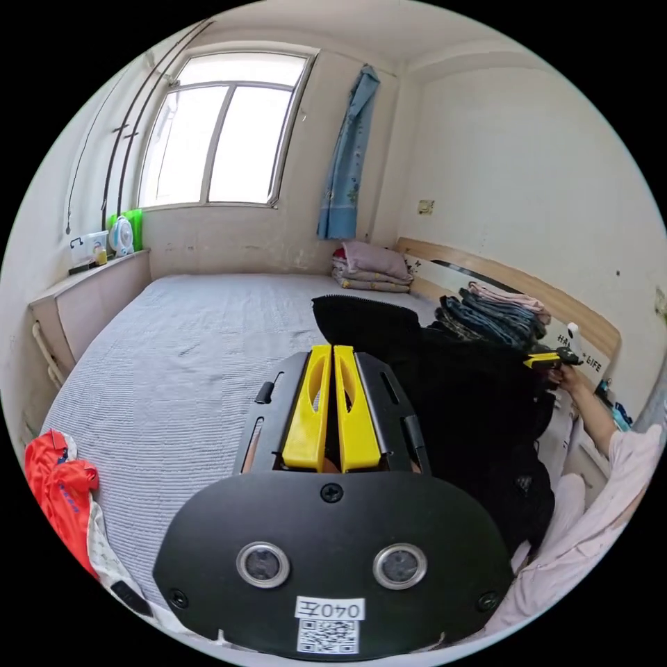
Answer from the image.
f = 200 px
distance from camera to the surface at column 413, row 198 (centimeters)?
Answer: Close to 162 cm.
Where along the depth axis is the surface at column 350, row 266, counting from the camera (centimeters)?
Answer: It's 155 cm away.
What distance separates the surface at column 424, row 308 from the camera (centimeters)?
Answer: That's 143 cm.
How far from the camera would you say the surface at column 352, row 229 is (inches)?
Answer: I'd say 64 in.
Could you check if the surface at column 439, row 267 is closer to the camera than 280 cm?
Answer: Yes.
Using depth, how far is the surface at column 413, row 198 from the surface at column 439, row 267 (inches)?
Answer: roughly 34 in
